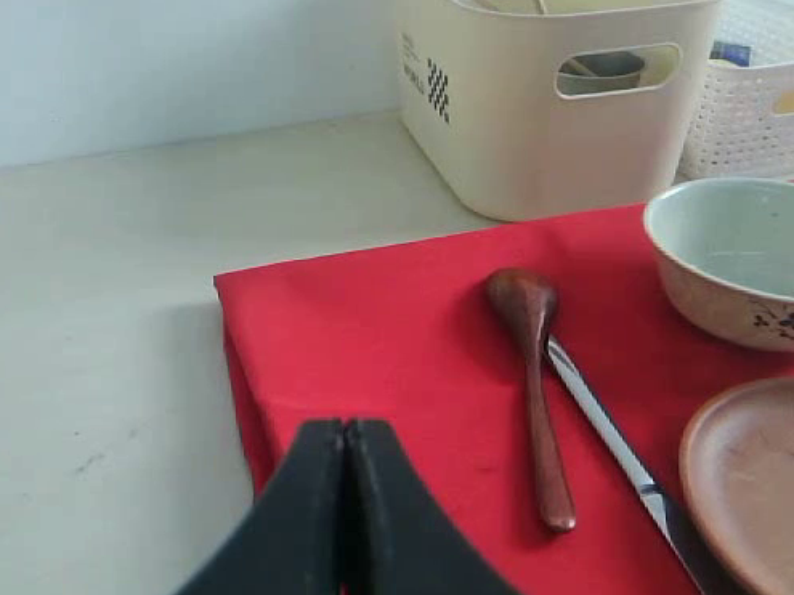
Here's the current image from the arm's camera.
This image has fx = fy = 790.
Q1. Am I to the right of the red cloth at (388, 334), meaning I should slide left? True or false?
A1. False.

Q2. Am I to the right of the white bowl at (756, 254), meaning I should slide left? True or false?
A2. False.

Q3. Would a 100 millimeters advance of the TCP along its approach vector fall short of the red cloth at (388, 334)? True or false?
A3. True.

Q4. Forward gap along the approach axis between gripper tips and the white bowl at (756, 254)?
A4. 330 millimeters.

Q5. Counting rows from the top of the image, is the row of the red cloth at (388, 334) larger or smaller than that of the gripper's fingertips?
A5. Smaller.

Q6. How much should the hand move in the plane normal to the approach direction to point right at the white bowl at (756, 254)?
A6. 236 millimeters to the right and 82 millimeters down.

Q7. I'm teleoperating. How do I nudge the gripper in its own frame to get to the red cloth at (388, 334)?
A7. 24 millimeters to the right, 113 millimeters down and 286 millimeters forward.

